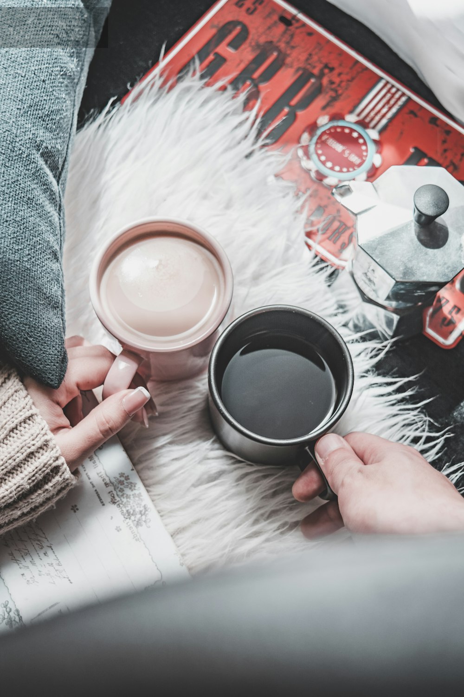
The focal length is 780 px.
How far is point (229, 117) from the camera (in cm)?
55.0
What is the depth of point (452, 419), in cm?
51.7
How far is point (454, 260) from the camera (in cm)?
46.9
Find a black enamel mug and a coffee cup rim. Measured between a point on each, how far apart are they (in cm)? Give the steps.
Black enamel mug: pixel (288, 333), depth ≈ 48.4 cm
Coffee cup rim: pixel (263, 438), depth ≈ 44.0 cm
Gap across the image ≈ 6.3 cm
Depth gap = 48.4 − 44.0 = 4.4 cm
Total distance = √(gap across the image² + depth gap²) = √(6.3² + 4.4²) = 7.7 cm
